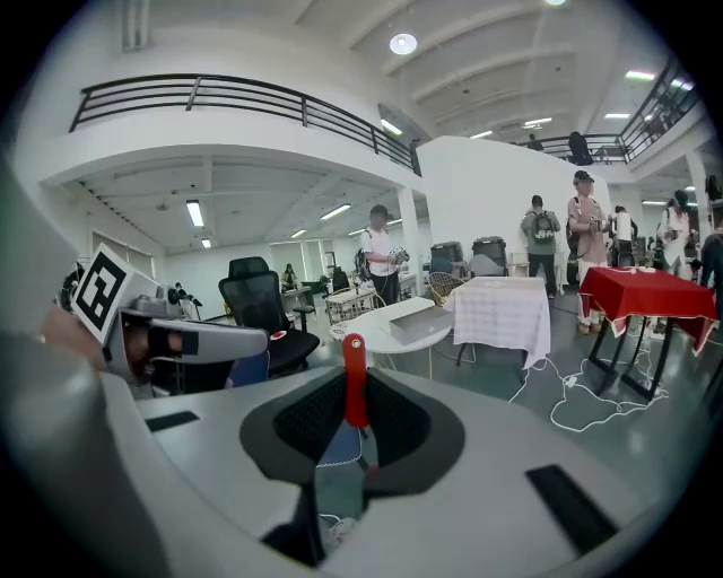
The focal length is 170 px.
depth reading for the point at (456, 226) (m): 3.36
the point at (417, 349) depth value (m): 0.55
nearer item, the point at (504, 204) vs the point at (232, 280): point at (232, 280)
